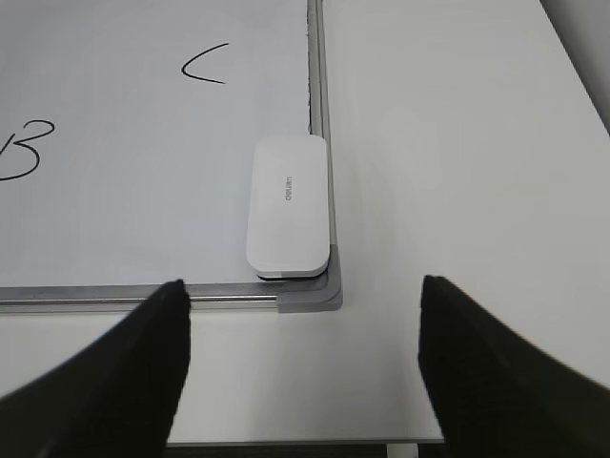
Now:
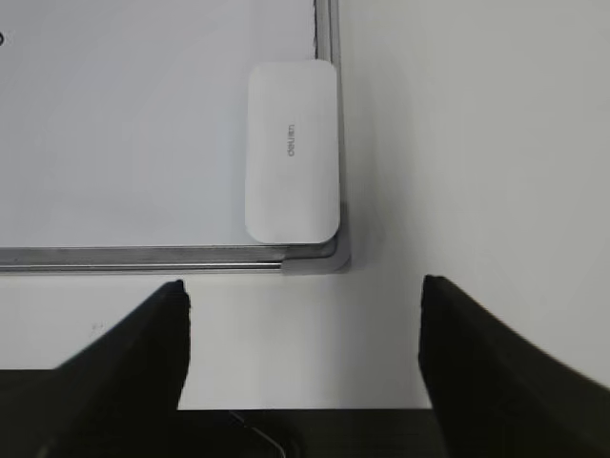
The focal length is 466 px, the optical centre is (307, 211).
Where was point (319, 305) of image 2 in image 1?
[313, 338]
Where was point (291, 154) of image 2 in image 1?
[288, 198]
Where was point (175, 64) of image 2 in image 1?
[194, 146]
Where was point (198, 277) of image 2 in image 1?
[200, 315]
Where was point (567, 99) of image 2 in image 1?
[525, 169]
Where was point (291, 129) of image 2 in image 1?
[288, 180]
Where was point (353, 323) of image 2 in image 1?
[345, 355]
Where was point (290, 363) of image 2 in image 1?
[283, 393]
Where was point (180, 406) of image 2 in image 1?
[172, 437]
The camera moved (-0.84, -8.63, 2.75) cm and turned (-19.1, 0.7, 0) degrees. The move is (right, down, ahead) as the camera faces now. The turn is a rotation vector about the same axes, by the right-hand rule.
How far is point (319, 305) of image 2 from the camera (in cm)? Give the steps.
Match in image 1: (313, 338)
Lens distortion: small
Corrected for the turn = (313, 338) rotated by (19.1, -0.7, 0) degrees = (307, 180)
Disparity in y = 180 - 305 = -125 px
Pixels from centre = 180 - 211 = -31 px
Depth = (focal length · move down - pixels from centre · move ahead) / disparity = (466 · (-8.63) - (-31) · 2.75) / (-125) = (-4021.58 - (-85.25)) / (-125) = -3936.33 / (-125) = 31.5 cm
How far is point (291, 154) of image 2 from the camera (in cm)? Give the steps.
Match in image 1: (288, 198)
Lens distortion: small
Corrected for the turn = (288, 198) rotated by (19.1, -0.7, 0) degrees = (281, 35)
Disparity in y = 35 - 154 = -119 px
Pixels from centre = 35 - 211 = -176 px
Depth = (focal length · move down - pixels from centre · move ahead) / disparity = (466 · (-8.63) - (-176) · 2.75) / (-119) = (-4021.58 - (-484)) / (-119) = -3537.58 / (-119) = 29.7 cm
